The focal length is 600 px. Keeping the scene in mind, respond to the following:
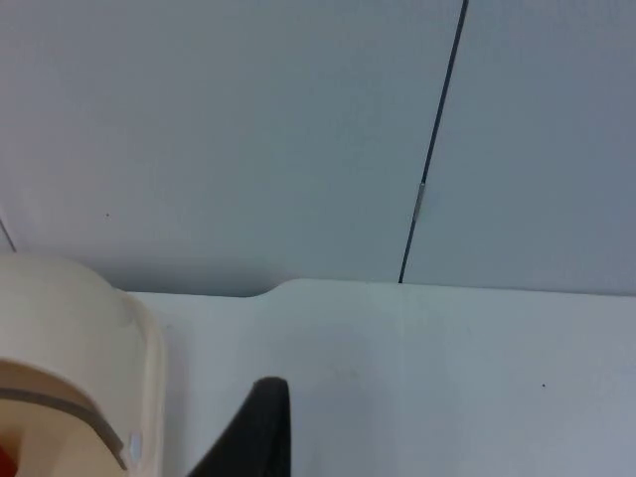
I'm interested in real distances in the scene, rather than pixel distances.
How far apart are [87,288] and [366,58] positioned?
0.25 m

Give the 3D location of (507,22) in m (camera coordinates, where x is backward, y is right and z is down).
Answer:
(-0.410, 0.128, -0.157)

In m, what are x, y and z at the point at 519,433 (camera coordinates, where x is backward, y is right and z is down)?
(-0.532, 0.176, 0.155)

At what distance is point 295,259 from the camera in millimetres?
620

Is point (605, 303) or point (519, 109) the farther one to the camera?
point (605, 303)

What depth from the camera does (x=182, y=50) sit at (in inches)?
17.27

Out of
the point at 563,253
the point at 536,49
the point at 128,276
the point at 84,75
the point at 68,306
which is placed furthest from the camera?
the point at 128,276

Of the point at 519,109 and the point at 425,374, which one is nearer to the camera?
the point at 519,109

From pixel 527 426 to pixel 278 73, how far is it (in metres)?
0.37

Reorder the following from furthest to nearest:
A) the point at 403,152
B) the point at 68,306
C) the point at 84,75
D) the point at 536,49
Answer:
the point at 403,152
the point at 84,75
the point at 536,49
the point at 68,306

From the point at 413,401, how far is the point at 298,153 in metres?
0.24

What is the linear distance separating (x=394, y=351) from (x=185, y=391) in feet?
0.65

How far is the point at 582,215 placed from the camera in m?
0.55

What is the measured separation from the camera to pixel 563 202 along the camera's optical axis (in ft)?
1.77

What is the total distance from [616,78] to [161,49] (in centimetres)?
32.8

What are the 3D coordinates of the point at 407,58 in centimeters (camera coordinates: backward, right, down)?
(-43.4, 6.5, -14.1)

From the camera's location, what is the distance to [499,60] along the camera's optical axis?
43.2 centimetres

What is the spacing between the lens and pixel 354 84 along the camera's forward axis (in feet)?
1.49

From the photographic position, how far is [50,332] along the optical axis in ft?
1.01

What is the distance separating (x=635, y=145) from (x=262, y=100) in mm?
298

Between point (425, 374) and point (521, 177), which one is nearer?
point (521, 177)

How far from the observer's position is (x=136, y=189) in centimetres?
55.3

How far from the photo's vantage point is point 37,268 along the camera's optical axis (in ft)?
1.13
